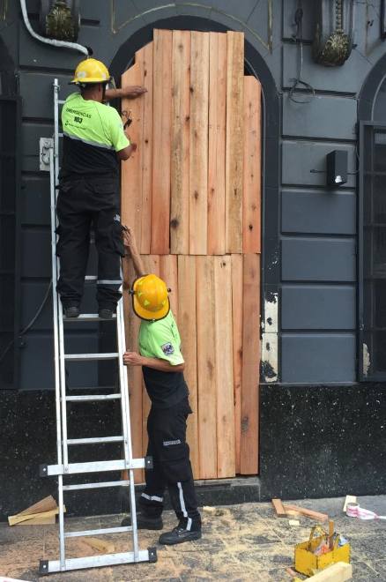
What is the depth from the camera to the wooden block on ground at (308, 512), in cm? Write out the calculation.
Edge pixels: (284, 508), (328, 517)
Actual span parallel to the image plane ≈ 38.2 cm
Apparent span = √((328 - 284)² + (517 - 508)²) = 45 px
Focal length ≈ 620 px
Depth = focal length × actual span / apparent span = 620 × 38.2 / 45 = 526.3 cm
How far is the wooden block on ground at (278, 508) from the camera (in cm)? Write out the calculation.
Edge pixels: (275, 498), (281, 517)
Actual span parallel to the image plane ≈ 16.7 cm
Apparent span = √((281 - 275)² + (517 - 498)²) = 20 px
Depth = focal length × actual span / apparent span = 620 × 16.7 / 20 = 517.7 cm
